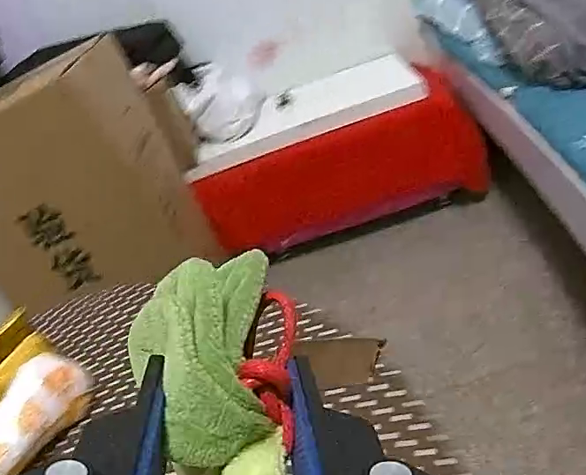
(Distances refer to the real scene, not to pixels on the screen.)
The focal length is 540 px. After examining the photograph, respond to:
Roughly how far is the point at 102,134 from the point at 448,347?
85.9cm

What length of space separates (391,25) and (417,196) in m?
0.538

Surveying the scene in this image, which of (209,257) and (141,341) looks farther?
(209,257)

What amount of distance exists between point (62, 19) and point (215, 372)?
167.0cm

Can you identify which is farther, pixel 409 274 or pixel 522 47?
pixel 409 274

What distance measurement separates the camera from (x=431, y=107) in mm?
1349

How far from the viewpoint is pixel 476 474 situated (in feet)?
2.981

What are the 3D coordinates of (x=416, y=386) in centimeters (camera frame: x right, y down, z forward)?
(26.9, 31.7, 111.9)

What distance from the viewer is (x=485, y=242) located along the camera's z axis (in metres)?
1.391

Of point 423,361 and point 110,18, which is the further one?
point 110,18

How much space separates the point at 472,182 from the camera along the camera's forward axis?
147.7 cm

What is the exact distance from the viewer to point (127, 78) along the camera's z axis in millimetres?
1180

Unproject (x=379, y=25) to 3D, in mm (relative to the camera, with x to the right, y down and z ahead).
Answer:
(274, -646, 1566)

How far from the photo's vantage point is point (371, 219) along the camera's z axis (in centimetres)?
154.1

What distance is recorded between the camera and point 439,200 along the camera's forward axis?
159.4 centimetres

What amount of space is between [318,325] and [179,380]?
9.77 inches

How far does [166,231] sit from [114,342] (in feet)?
2.373

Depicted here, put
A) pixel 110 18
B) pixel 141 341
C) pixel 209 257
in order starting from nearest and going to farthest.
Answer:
pixel 141 341 < pixel 209 257 < pixel 110 18

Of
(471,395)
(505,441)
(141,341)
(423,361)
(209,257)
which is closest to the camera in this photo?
(141,341)

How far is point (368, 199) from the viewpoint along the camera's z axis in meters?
1.484

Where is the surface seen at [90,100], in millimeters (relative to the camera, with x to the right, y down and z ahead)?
(-383, -266, 967)

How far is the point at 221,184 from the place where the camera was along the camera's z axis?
1418mm

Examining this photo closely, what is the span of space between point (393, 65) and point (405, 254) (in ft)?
1.796
